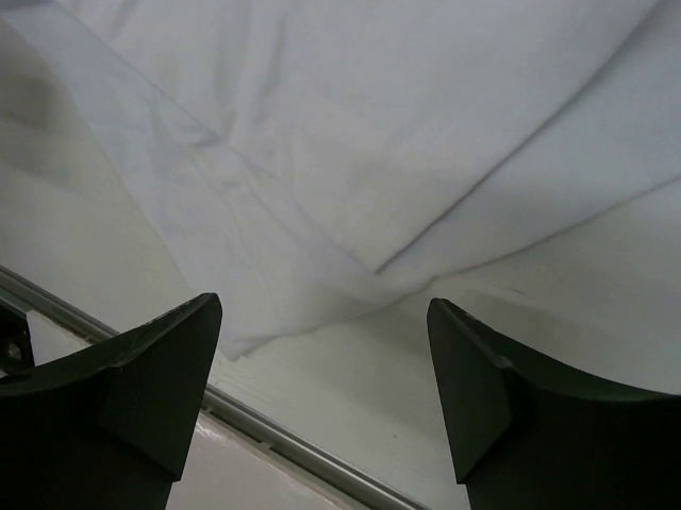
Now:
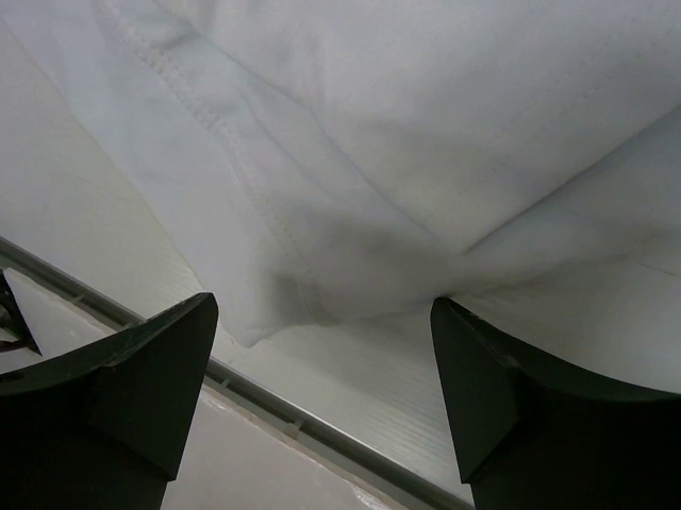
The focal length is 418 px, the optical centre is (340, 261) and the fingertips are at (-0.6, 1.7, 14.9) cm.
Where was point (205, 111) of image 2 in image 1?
[219, 185]
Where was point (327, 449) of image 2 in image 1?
[294, 466]
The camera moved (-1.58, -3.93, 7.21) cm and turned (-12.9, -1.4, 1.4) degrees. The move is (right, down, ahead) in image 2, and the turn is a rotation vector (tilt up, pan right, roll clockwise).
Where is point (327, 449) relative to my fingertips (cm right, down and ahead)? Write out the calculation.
In image 1: (294, 466)
Lens distortion: small
With the camera's turn undone = (294, 466) rotated by (12.9, 1.4, -1.4) degrees = (311, 360)
Disparity in y = 360 - 449 = -89 px
Pixels from centre = 360 - 261 = 99 px
Depth = (focal length · move down - pixels from centre · move ahead) / disparity = (418 · (-3.93) - 99 · 7.21) / (-89) = (-1642.74 - 713.79) / (-89) = -2356.53 / (-89) = 26.5 cm
Right of the camera = (x - centre x) · depth / focal length = (327 - 340) · 26.5 / 418 = -0.8 cm
Down from the camera = (y - centre y) · depth / focal length = (449 - 261) · 26.5 / 418 = 11.9 cm
From the fingertips = (right, down, depth) - fingertips = (-0.8, 11.9, 26.5) - (-0.6, 1.7, 14.9) = (-0.2, 10.2, 11.6) cm
Between the fingers? no
